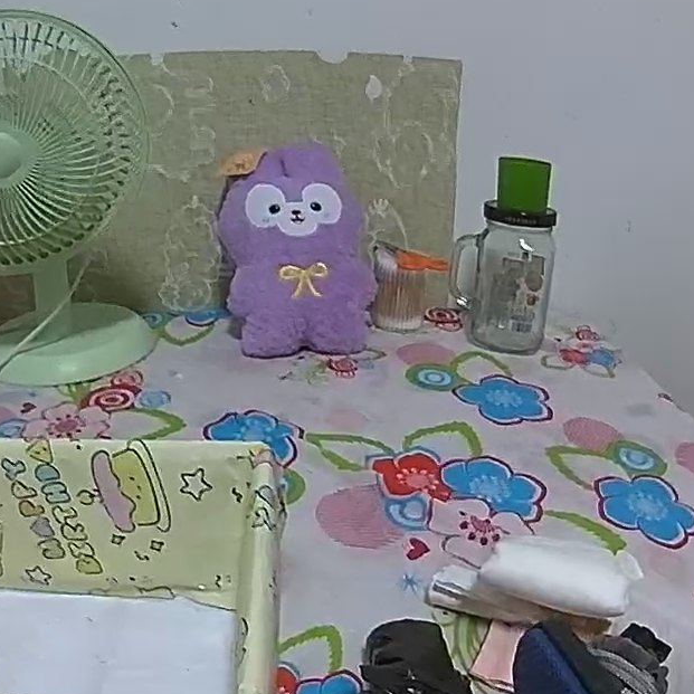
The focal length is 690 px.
Which horizontal direction does the green fan at (9, 141) take toward the purple plush toy at (288, 221) in this image, right or left?
=> right
Would the purple plush toy at (288, 221) be too wide for fingers opened to 5 cm?
=> yep
